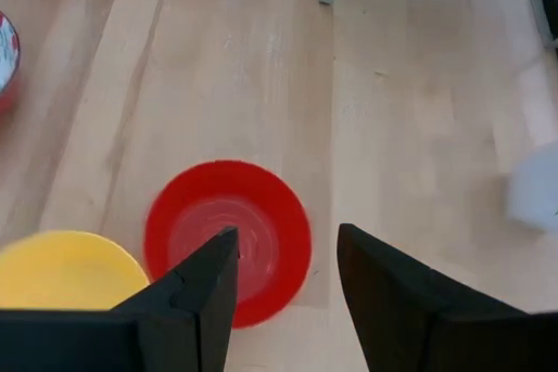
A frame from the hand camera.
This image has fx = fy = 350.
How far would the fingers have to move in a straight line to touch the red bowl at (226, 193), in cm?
18.2 centimeters
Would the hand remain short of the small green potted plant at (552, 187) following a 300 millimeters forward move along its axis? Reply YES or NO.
NO
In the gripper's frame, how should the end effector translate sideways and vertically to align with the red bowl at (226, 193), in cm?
3.1 centimeters to the left, then 5.7 centimeters down
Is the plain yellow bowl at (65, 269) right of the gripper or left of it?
left
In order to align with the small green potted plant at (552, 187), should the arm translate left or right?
right
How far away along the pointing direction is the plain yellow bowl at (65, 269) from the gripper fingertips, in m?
0.115 meters
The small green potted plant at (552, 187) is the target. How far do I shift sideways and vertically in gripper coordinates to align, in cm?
24.5 centimeters to the right, then 5.4 centimeters down
